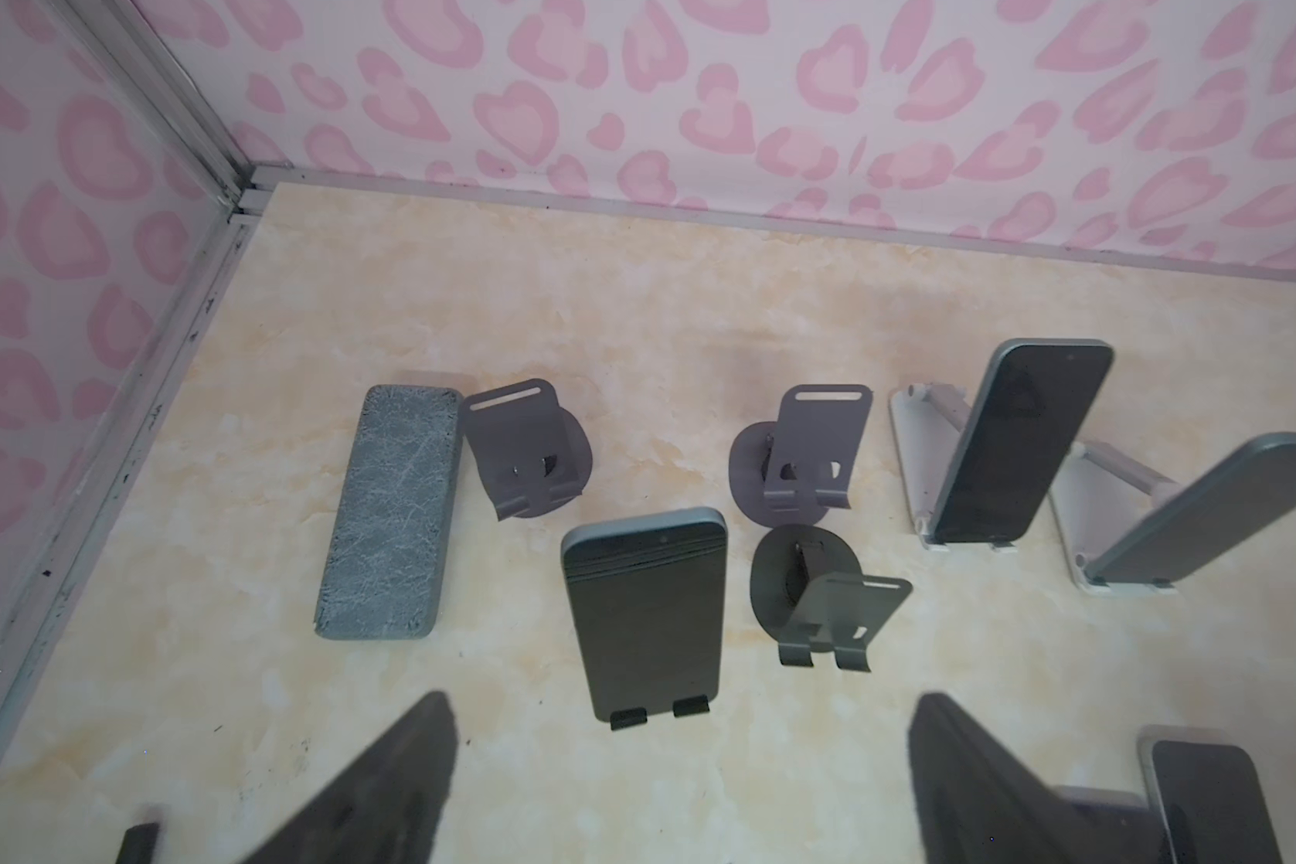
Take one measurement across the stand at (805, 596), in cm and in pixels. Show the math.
Real size ≈ 9.1 cm
Endpoints: (753, 569), (875, 634)
Size in the image = √((875 - 753)² + (634 - 569)²) = 138 px
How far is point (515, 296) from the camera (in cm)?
45.2
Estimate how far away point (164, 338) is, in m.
0.461
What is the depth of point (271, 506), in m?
0.367
